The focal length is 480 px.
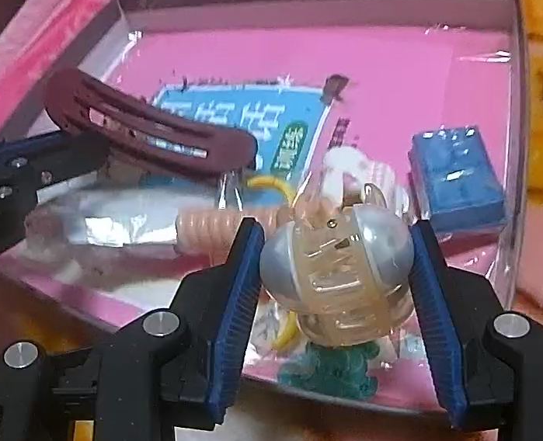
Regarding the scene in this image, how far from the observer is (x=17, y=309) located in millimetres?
242

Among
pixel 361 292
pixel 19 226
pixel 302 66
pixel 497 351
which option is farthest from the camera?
pixel 302 66

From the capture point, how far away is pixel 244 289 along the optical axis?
10.1 cm

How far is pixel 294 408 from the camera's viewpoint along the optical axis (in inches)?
6.90

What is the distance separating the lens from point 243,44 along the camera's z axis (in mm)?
305

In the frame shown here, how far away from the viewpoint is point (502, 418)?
68mm

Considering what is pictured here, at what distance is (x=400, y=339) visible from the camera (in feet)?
0.56

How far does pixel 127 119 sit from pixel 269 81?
0.10 meters

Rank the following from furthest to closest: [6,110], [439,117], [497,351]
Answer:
[6,110], [439,117], [497,351]

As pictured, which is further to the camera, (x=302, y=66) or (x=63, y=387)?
(x=302, y=66)

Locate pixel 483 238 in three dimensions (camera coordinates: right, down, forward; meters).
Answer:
(0.083, 0.010, 0.177)

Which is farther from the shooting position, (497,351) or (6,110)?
(6,110)

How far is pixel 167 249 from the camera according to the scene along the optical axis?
0.21m

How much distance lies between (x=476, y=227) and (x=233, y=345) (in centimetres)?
11.5

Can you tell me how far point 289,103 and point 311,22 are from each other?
0.242 ft

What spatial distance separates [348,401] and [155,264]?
0.12m

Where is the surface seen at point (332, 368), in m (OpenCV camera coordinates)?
(0.021, 0.057, 0.176)

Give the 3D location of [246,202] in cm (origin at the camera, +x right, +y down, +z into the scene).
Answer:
(-1.1, -0.8, 20.8)

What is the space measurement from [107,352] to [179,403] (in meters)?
0.02

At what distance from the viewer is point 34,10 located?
0.44 meters

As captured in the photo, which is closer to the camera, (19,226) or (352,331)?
(352,331)

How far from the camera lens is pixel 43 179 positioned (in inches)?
7.07

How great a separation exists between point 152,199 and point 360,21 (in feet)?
0.55
